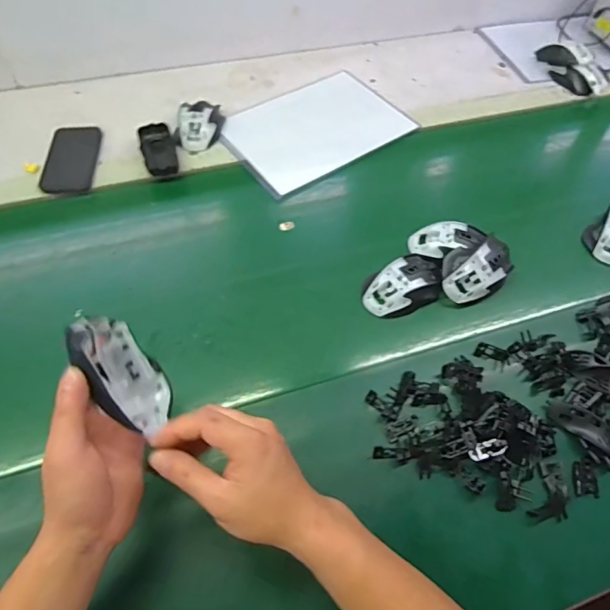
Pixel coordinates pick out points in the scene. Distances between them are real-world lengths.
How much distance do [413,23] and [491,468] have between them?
0.915m

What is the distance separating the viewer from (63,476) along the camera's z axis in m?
0.346

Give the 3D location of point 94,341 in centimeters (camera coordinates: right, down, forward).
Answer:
(-18.8, 3.3, 41.5)

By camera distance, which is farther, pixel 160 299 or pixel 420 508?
pixel 160 299

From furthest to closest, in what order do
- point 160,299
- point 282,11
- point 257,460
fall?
1. point 282,11
2. point 160,299
3. point 257,460

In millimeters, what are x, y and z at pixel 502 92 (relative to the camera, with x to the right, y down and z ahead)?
(376, -402, 866)

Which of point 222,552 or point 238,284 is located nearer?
point 222,552

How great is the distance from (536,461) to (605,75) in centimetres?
77.6

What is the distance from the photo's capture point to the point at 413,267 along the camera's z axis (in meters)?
0.615

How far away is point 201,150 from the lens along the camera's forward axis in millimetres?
756

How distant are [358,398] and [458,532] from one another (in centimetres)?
17.6

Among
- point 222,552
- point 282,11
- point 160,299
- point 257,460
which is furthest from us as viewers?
point 282,11

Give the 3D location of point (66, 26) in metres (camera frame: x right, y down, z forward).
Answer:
(-0.387, -0.453, 0.768)

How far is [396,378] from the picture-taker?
54.7cm

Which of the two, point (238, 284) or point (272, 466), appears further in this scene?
point (238, 284)

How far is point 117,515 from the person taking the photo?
0.374 m

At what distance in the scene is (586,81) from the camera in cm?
85.1

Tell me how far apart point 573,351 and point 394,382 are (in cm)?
23.7

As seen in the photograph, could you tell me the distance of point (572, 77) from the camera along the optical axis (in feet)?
2.856

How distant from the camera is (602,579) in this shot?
450mm

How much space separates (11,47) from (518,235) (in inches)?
35.91

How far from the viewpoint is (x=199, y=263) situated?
696mm

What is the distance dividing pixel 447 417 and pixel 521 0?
3.095 feet
